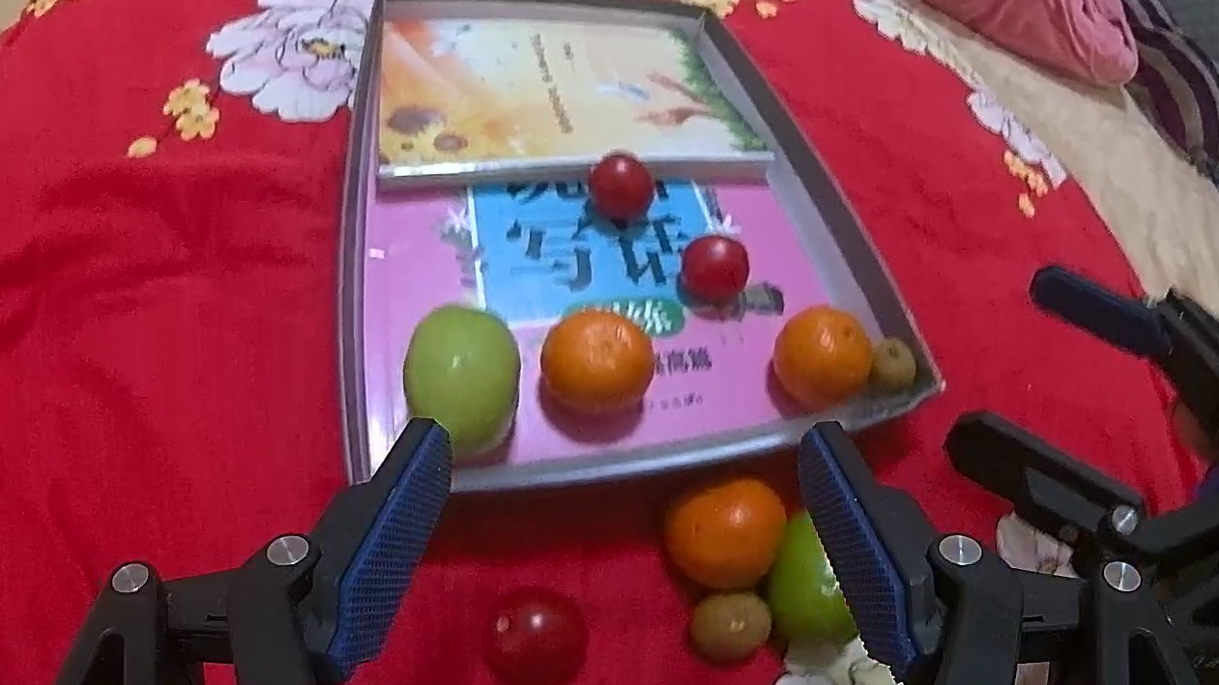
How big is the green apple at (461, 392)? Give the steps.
Actual size: about 4.9 cm
Edge pixels: (461, 304), (461, 459)
Size in the image = 459 - 304 = 155 px
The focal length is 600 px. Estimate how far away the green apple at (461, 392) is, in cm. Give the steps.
Distance from the camera = focal length * actual size / size in the image = 600 * 4.9 / 155 = 19.0 cm
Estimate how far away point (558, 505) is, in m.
0.193
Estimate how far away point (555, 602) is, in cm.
15.9
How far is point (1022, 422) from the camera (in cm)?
26.0
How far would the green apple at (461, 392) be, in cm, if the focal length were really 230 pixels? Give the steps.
Distance from the camera = focal length * actual size / size in the image = 230 * 4.9 / 155 = 7.3 cm
